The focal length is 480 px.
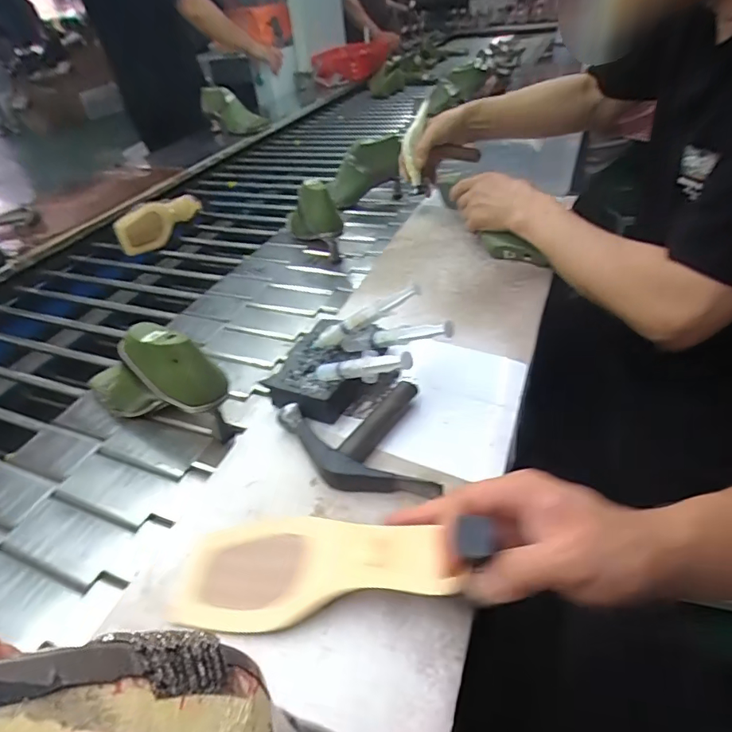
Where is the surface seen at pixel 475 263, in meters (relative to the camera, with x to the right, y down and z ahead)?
(0.160, -0.150, 0.701)

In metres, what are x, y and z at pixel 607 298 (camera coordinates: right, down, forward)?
(0.271, -0.076, 0.538)

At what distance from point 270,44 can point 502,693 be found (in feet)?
8.288

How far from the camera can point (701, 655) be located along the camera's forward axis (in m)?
0.413

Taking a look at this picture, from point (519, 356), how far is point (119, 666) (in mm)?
481

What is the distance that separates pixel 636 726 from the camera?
16.16 inches

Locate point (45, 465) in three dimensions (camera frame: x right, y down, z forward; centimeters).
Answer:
(-36.6, 11.3, 54.8)

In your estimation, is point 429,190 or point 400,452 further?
point 429,190

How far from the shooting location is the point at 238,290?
827 millimetres

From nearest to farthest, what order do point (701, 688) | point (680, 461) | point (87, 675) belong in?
point (87, 675)
point (701, 688)
point (680, 461)

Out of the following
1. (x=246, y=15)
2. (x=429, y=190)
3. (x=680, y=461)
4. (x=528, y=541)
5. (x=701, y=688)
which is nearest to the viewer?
(x=528, y=541)

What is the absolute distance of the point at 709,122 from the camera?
1.688ft

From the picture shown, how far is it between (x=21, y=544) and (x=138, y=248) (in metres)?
0.648

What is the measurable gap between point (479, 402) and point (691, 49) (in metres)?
0.580

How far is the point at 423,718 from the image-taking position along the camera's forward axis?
11.35 inches

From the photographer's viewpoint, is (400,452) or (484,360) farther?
(484,360)

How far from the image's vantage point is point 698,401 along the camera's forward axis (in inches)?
26.76

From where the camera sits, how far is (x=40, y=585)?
43.3 cm

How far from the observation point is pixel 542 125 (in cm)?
84.2

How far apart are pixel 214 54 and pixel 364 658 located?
98.58 inches

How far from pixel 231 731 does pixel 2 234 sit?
3.873 ft

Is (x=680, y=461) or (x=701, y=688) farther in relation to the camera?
(x=680, y=461)

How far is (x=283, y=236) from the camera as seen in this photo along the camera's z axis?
3.194ft
